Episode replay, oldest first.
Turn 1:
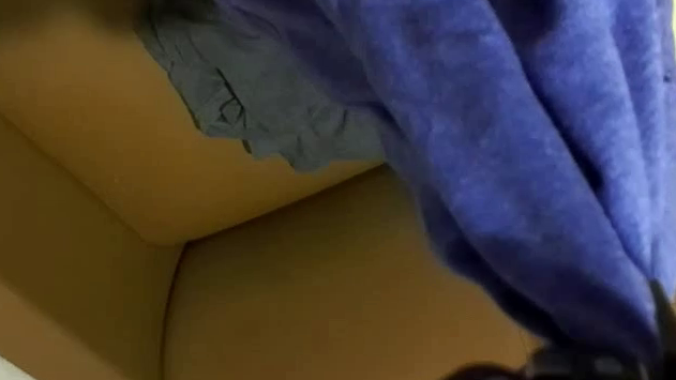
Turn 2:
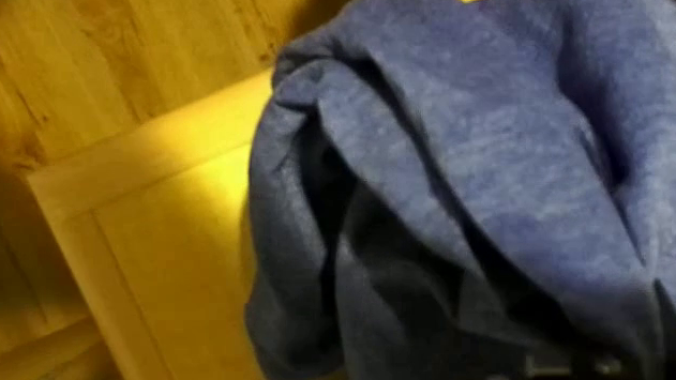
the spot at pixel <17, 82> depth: 1.174 m
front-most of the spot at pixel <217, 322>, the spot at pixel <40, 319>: The spot at pixel <217, 322>
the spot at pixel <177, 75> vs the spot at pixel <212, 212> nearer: The spot at pixel <212, 212>
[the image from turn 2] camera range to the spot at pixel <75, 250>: 0.330 m
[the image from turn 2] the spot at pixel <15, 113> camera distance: 1.176 m
